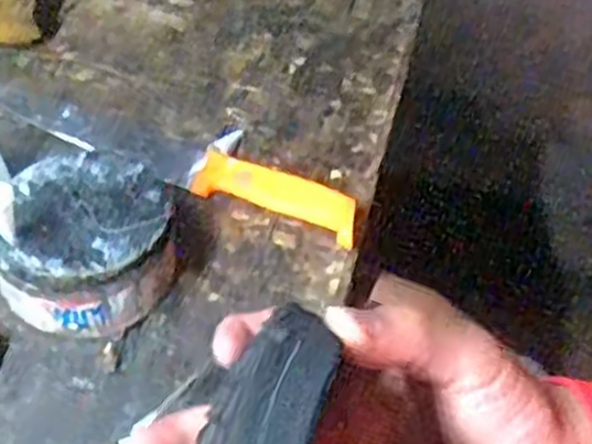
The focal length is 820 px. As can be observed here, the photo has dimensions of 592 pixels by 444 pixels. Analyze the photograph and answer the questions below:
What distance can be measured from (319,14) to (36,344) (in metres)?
0.360

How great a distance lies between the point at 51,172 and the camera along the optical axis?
486 mm

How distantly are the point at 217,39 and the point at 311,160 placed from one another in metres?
0.146

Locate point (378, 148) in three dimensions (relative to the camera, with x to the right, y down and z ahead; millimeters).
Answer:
(59, -53, 586)

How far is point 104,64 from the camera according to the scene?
62.9 cm

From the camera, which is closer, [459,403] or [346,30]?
[459,403]

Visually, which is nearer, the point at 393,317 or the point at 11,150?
the point at 393,317

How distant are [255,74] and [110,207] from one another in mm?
214

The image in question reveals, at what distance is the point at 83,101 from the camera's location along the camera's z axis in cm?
59.9

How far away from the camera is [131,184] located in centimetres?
48.0

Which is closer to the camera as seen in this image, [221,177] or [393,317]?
[393,317]

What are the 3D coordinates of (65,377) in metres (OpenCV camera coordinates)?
(-0.129, 0.087, 0.461)

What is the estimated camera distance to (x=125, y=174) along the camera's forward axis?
0.487 m

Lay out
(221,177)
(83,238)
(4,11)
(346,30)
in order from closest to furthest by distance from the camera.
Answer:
(83,238), (221,177), (4,11), (346,30)

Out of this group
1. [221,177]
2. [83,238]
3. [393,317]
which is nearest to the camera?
[393,317]

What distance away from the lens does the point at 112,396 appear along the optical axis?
45.6cm

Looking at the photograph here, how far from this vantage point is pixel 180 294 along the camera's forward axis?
1.621 feet

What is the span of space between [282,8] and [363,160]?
0.173 metres

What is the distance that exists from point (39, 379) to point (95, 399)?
3.4 cm

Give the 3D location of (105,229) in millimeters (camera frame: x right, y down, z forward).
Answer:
(-105, 4, 454)

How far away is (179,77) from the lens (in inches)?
24.60

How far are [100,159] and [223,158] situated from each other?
3.71 inches

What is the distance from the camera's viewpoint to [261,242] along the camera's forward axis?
532 mm
